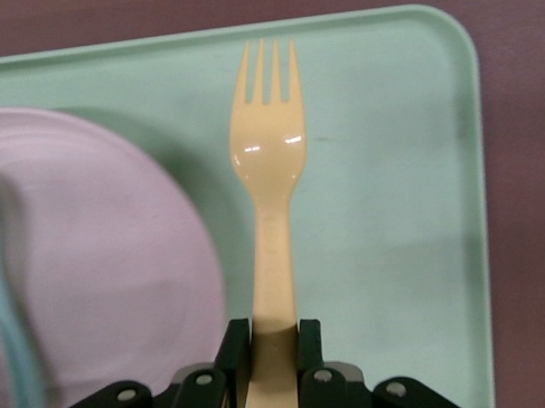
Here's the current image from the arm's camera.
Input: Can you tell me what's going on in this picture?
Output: A black gripper is holding a pale-yellow plastic fork upright over a light green tray, with a round pinkish-purple plate partly visible on the left.
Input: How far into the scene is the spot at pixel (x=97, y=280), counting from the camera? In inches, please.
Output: Its depth is about 10 inches.
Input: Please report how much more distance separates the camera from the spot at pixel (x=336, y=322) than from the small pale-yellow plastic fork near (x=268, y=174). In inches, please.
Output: It's 3 inches deeper.
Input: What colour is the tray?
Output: The tray is light green.
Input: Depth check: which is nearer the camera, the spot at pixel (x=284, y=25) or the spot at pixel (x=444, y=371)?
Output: Should be the spot at pixel (x=284, y=25).
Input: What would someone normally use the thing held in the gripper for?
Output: Picking up and eating food.
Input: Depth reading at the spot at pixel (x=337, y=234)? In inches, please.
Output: Estimated at 9 inches.
